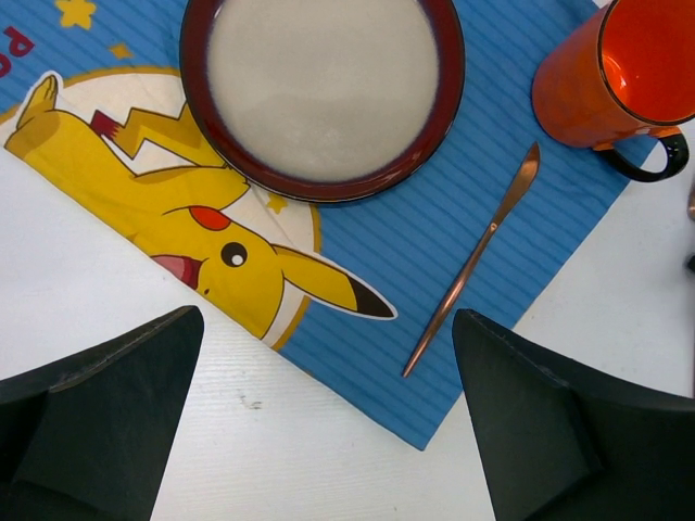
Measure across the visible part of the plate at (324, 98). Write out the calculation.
Actual size ~ 19.4 cm
Edges: (188, 100), (459, 100)
Size in pixels = 459 - 188 = 271 px
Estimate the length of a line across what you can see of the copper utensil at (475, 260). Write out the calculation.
Actual size ~ 20.3 cm
Edges: (410, 373), (539, 151)
Size in pixels = sqrt((539 - 410)**2 + (373 - 151)**2) = 257 px
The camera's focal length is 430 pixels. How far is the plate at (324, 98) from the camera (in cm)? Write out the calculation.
Depth = focal length * actual size / size in pixels = 430 * 19.4 / 271 = 30.8 cm
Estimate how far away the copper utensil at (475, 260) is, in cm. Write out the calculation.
Depth = focal length * actual size / size in pixels = 430 * 20.3 / 257 = 34.0 cm
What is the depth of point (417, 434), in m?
0.334
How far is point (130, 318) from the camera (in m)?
0.318
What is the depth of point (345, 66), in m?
0.313
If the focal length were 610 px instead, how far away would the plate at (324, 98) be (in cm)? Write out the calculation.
Depth = focal length * actual size / size in pixels = 610 * 19.4 / 271 = 43.7 cm
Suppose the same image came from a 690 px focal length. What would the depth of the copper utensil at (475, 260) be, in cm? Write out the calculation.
Depth = focal length * actual size / size in pixels = 690 * 20.3 / 257 = 54.5 cm
